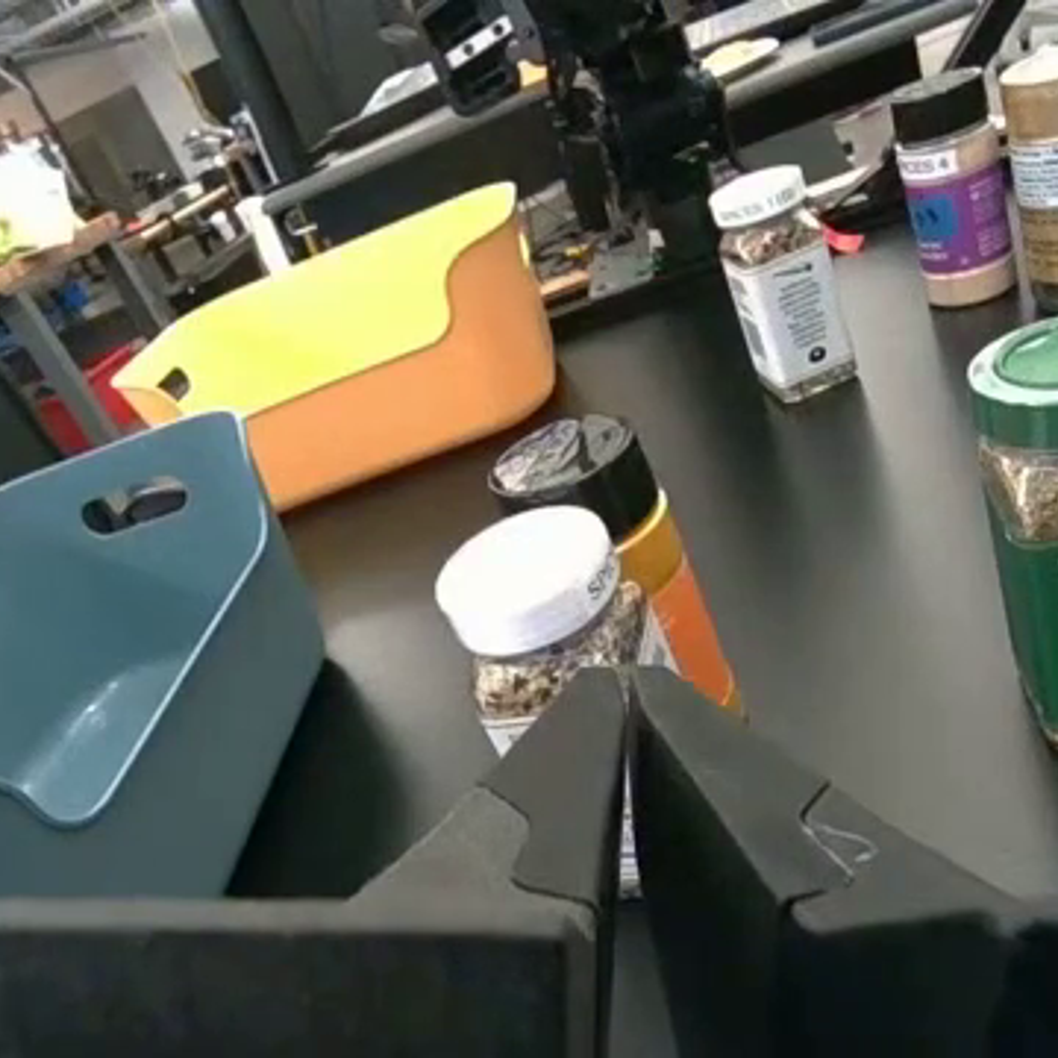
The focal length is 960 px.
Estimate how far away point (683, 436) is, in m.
0.506
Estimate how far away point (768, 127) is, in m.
1.050
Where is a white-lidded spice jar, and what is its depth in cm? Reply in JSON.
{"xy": [774, 251], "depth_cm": 45.3}
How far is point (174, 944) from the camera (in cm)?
3.5
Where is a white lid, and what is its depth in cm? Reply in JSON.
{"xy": [533, 574], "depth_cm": 22.7}
